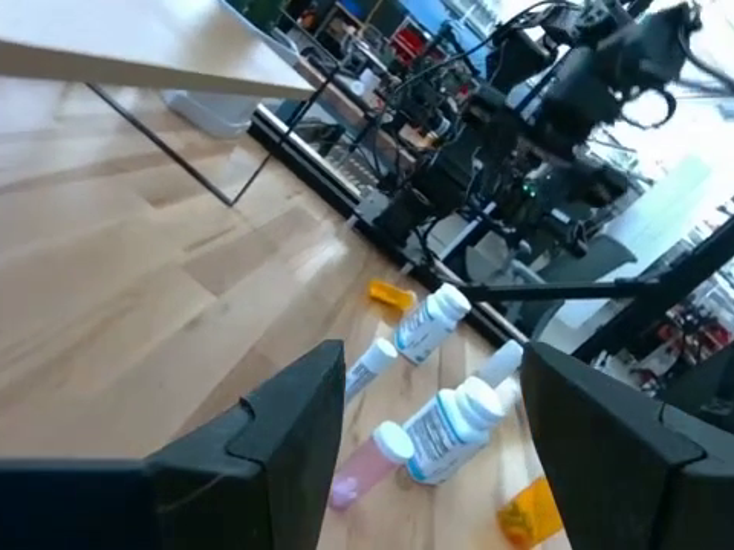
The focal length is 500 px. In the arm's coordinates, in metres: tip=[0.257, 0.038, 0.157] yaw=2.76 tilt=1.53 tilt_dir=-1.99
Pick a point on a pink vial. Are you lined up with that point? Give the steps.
Pink vial: at (386, 451)
Going straight down, the gripper lands: below the image
Error right in the image ≈ 0.080 m
Error up in the image ≈ 0.131 m
Image right, in the arm's axes = (cos(yaw), sin(yaw)) = (cos(2.76), sin(2.76)) = (-0.928, 0.372)
Image up, in the arm's axes = (-sin(yaw), cos(yaw)) = (-0.372, -0.928)
Move = error right × image right + error up × image up = 0.080 × (-0.928, 0.372) + 0.131 × (-0.372, -0.928) = (-0.123, -0.092) m
New position = tip + move = (0.257, 0.038) + (-0.123, -0.092) = (0.134, -0.054) m
Length of the move = √((-0.123)² + (-0.092)²) = 0.154 m
Lined up (within 0.02 m)? 0.154 ≥ 0.02, so no
